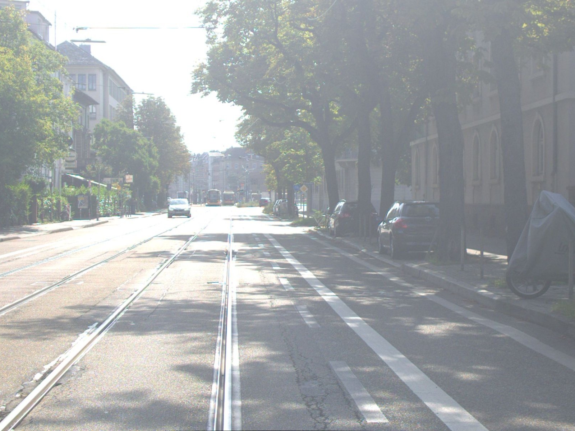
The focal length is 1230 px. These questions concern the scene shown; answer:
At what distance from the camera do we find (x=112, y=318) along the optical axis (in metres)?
15.4

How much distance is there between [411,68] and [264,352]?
2999 cm

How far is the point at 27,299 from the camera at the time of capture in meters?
18.3

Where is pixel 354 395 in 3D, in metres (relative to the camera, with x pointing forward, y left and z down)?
(9.52, -0.51, 1.38)

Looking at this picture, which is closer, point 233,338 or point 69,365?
point 69,365

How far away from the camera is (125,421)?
828cm

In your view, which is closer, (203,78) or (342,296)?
(342,296)

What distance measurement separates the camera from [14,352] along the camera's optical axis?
1194cm

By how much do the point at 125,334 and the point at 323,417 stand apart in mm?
5244

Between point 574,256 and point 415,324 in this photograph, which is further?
point 574,256

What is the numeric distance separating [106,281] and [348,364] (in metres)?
11.0

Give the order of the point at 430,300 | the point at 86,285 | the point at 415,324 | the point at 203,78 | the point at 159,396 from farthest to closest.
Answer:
the point at 203,78, the point at 86,285, the point at 430,300, the point at 415,324, the point at 159,396

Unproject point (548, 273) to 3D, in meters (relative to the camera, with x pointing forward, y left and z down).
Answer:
(17.32, -3.66, 0.81)

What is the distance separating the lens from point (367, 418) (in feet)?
27.7

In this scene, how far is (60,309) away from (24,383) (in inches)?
253

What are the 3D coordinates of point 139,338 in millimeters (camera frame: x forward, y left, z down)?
(13119, 1579, 1305)

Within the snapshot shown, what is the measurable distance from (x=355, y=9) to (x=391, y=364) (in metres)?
27.2

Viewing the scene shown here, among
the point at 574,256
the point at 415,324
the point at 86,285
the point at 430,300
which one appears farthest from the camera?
the point at 86,285

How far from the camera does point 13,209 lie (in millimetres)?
59959

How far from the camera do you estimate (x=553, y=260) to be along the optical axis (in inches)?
679

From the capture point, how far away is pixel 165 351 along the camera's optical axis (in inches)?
477

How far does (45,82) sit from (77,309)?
45433mm

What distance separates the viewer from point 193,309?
1644 cm
